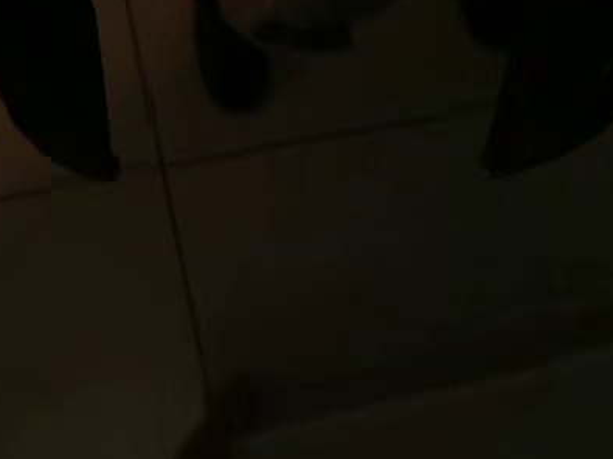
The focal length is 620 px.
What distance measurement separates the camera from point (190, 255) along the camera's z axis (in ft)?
2.052

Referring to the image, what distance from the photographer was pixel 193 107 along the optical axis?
0.605 meters

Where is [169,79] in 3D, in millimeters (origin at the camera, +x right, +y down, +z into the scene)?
(-134, -147, 598)

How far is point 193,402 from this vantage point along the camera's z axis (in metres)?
0.639

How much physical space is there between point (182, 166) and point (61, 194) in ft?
0.410

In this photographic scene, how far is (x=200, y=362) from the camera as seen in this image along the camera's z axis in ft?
2.091

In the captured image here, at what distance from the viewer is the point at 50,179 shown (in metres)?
0.596

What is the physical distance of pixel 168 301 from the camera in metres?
0.626

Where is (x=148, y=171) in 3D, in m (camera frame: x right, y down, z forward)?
(-0.159, -0.058, 0.607)

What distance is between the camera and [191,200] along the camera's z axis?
0.619 meters

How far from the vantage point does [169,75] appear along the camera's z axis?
1.958ft

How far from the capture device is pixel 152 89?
59.6 centimetres

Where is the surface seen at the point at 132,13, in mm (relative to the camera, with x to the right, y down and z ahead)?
(-167, -208, 582)
